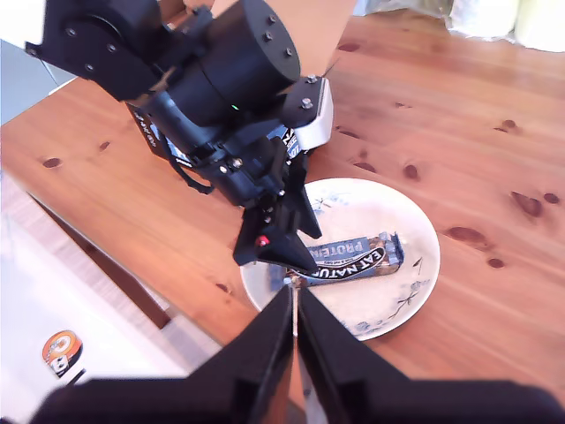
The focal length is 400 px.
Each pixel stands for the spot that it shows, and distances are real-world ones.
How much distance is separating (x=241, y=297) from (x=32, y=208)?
1.249 feet

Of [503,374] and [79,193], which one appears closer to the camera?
[503,374]

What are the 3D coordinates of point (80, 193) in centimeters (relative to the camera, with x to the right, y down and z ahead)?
(-30.0, -3.1, 58.0)

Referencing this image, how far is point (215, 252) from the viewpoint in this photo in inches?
18.46

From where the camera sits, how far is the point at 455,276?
398 mm

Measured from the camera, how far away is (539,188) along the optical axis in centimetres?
45.0

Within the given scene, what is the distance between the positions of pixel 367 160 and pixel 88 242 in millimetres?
385

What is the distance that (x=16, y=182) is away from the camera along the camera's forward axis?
2.059 ft

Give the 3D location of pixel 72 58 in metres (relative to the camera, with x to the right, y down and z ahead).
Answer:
(-0.133, -0.096, 0.248)

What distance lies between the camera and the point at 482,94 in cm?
57.1

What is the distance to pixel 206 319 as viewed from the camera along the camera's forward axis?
16.28 inches

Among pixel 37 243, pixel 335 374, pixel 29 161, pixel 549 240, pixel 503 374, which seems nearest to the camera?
pixel 335 374

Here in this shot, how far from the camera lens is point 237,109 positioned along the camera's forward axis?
0.867ft

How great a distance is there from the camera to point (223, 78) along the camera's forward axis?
0.25m

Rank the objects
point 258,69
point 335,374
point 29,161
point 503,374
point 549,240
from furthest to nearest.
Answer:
1. point 29,161
2. point 549,240
3. point 503,374
4. point 258,69
5. point 335,374

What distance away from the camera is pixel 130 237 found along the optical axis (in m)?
0.51

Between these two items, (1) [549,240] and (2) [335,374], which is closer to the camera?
(2) [335,374]

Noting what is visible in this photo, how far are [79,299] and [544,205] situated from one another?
20.25 inches

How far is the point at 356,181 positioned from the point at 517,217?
0.17m

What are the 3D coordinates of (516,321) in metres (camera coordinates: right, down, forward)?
(0.204, 0.096, 0.360)

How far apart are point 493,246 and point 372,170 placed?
169 millimetres

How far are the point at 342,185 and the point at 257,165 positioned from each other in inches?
6.75

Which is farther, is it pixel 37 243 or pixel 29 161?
pixel 29 161
